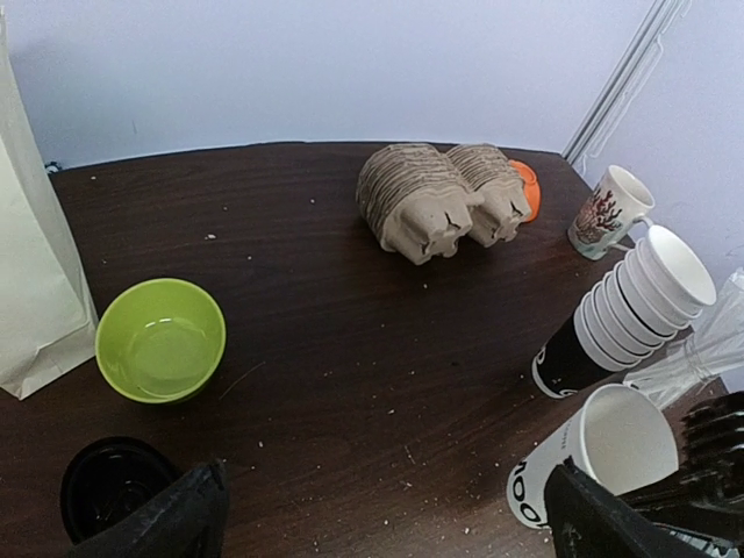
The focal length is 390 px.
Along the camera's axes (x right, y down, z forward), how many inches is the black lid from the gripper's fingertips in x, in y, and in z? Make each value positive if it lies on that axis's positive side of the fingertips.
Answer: (-6.9, 2.7, 4.0)
